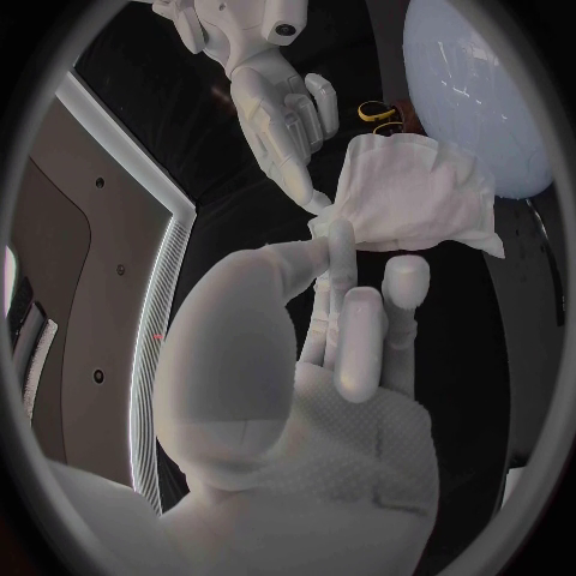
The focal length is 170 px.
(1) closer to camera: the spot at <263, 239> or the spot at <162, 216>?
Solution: spot at <263, 239>
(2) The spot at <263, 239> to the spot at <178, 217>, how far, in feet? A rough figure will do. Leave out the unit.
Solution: 4
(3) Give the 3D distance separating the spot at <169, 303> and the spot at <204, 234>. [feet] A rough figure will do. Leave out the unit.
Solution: 2
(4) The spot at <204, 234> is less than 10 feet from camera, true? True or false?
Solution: true
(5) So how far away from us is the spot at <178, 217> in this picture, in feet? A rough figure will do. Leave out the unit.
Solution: 5
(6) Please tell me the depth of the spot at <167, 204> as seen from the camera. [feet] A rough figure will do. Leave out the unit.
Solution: 4
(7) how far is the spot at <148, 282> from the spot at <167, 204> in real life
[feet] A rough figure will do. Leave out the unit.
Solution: 2
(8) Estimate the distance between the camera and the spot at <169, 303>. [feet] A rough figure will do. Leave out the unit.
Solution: 4
